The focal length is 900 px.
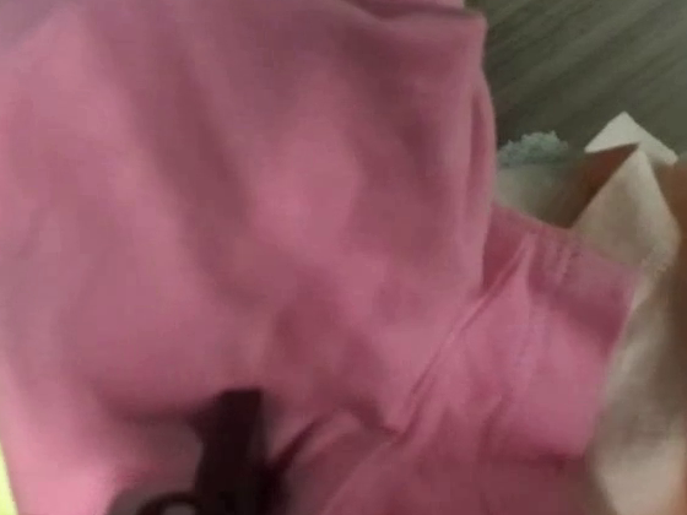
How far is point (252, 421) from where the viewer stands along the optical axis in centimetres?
14.2

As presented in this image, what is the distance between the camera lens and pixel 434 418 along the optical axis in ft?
0.543

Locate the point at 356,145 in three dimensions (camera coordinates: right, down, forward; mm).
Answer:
(2, -20, 164)

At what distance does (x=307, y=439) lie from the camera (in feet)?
0.523

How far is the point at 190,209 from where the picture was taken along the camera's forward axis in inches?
6.38

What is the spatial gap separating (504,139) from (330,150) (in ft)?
0.379

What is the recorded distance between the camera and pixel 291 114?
0.538ft

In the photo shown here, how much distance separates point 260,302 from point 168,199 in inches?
0.98

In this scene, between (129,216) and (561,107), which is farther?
(561,107)

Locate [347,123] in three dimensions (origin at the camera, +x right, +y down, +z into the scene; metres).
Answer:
(0.001, -0.024, 0.164)

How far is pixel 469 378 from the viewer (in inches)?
6.61

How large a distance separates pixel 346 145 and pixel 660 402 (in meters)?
0.079

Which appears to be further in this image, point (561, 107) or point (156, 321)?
point (561, 107)

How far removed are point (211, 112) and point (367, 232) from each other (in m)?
0.036

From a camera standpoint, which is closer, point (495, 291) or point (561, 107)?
point (495, 291)

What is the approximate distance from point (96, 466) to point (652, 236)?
117 mm

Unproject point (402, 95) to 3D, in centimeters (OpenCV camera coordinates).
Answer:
(1.1, -2.9, 16.5)

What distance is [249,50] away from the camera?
0.544 feet

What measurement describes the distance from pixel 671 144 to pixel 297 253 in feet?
0.518

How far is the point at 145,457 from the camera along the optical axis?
15.6cm

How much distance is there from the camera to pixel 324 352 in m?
0.162
